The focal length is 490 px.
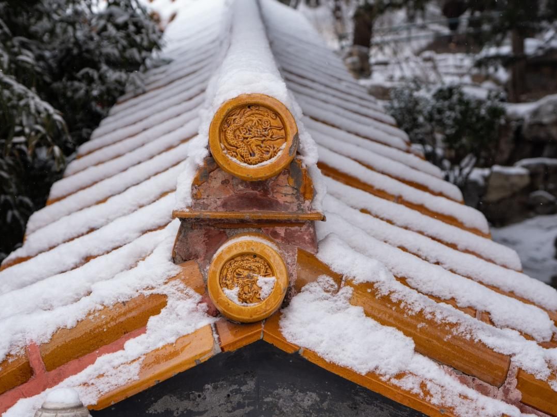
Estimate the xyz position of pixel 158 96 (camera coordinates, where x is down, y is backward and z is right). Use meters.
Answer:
(-0.80, -3.47, -0.85)

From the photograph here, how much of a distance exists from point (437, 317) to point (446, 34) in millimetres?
16838

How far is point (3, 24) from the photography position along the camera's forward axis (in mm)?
3060

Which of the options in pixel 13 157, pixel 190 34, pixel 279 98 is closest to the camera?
pixel 279 98

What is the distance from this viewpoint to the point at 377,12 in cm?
894

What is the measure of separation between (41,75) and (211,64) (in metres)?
1.37

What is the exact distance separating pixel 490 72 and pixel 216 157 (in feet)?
45.9

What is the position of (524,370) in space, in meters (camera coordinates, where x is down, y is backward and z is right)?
(0.36, -1.13, 0.55)

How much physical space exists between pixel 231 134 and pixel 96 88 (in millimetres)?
3444

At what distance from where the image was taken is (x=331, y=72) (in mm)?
4444

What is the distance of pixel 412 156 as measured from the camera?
9.48 feet

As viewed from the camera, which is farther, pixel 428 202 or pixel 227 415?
pixel 428 202

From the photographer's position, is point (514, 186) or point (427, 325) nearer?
point (427, 325)

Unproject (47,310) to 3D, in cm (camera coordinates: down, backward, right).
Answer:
(27, -128, -61)

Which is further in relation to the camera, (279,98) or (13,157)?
(13,157)

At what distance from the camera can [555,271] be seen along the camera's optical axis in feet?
28.3

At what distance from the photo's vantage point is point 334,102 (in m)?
3.40

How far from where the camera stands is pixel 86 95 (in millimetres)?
4018

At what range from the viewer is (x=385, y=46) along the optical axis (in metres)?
15.7

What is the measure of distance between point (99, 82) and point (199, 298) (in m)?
3.46

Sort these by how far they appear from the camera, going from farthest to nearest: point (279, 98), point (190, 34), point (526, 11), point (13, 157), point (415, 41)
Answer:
point (415, 41) > point (526, 11) > point (190, 34) > point (13, 157) > point (279, 98)

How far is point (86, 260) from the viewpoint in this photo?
168 cm

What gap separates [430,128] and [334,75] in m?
5.15
